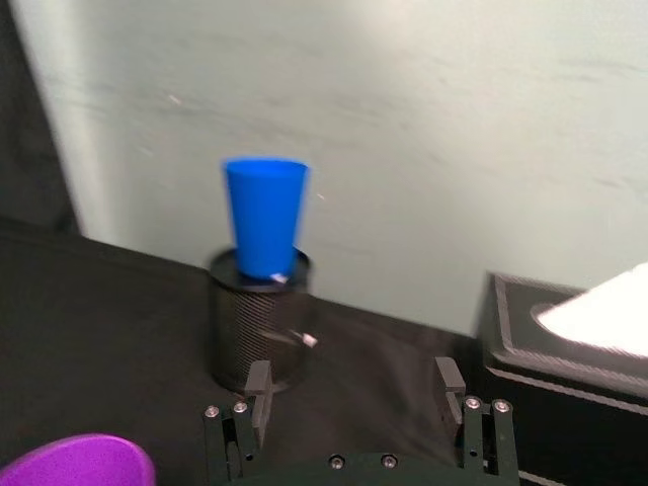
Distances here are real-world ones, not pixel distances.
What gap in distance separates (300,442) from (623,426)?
7.75 inches

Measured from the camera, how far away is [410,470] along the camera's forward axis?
0.103 meters

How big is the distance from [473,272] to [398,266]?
0.415ft

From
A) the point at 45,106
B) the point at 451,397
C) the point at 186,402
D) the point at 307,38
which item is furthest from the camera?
the point at 45,106

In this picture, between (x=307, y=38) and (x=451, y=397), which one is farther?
(x=307, y=38)

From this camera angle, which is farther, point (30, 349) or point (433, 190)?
point (433, 190)

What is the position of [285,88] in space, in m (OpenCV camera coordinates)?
(-0.066, -0.266, 0.681)

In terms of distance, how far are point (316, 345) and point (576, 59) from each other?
49.5cm

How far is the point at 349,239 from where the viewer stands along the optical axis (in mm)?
733

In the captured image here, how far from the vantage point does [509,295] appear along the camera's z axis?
1.020 ft

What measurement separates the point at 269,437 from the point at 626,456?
0.719ft

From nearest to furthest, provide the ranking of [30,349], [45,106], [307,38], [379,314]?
[30,349], [379,314], [307,38], [45,106]

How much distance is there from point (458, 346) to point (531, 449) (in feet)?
0.494

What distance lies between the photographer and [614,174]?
1.778 feet

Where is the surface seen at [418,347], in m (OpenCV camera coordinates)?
(0.094, 0.103, 0.392)

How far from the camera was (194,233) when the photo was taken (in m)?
0.876

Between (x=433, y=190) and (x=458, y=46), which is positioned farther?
(x=433, y=190)

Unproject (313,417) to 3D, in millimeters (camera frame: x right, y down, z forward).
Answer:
(-8, 132, 301)

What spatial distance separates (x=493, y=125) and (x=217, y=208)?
0.539 m

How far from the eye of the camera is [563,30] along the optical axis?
20.06 inches

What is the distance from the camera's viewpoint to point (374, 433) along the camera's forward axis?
0.290m

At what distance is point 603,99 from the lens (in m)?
0.518

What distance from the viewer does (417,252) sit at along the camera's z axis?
69.1 centimetres
